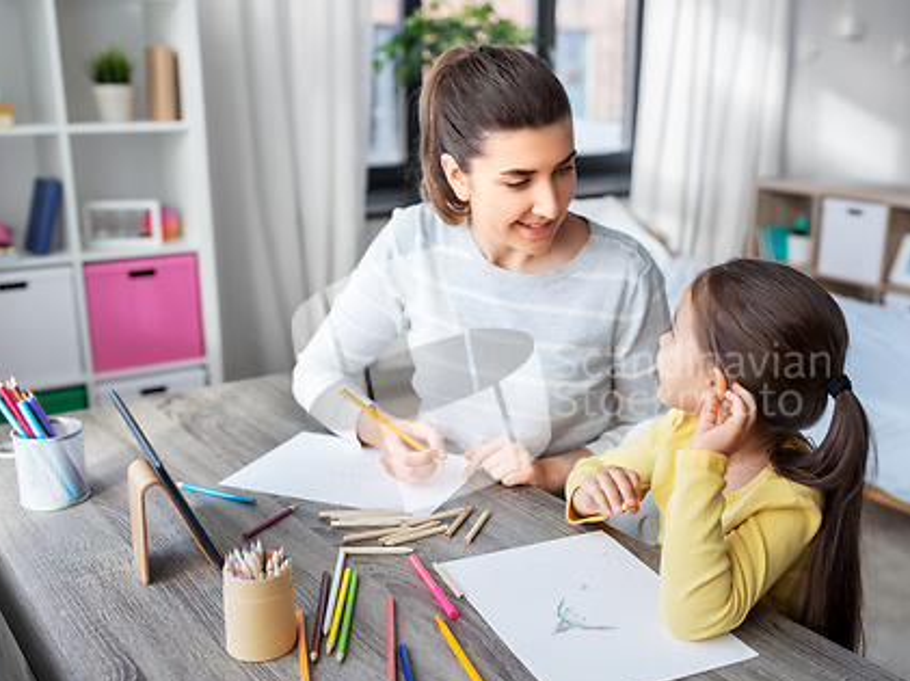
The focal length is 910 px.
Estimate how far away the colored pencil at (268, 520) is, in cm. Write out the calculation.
Edges: (243, 537), (295, 506)
Physical size across the view ≈ 6.9 cm
Size in pixels = sqrt((295 - 243)^2 + (537 - 506)^2) = 61 px
Distance = focal length * physical size / size in pixels = 910 * 6.9 / 61 = 102.9 cm
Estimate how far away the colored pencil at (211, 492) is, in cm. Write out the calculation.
Edges: (176, 484), (255, 502)
Physical size across the view ≈ 9.8 cm
Size in pixels = sqrt((255 - 176)^2 + (502 - 484)^2) = 81 px
Distance = focal length * physical size / size in pixels = 910 * 9.8 / 81 = 110.1 cm
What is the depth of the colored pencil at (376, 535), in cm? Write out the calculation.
Edges: (343, 540), (403, 528)
Physical size across the view ≈ 6.8 cm
Size in pixels = sqrt((403 - 343)^2 + (540 - 528)^2) = 61 px
Distance = focal length * physical size / size in pixels = 910 * 6.8 / 61 = 101.4 cm
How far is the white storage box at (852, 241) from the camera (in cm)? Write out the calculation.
Edges: (855, 200), (846, 280)
Physical size across the view ≈ 31.9 cm
Size in pixels = sqrt((855 - 846)^2 + (280 - 200)^2) = 81 px
Distance = focal length * physical size / size in pixels = 910 * 31.9 / 81 = 358.4 cm
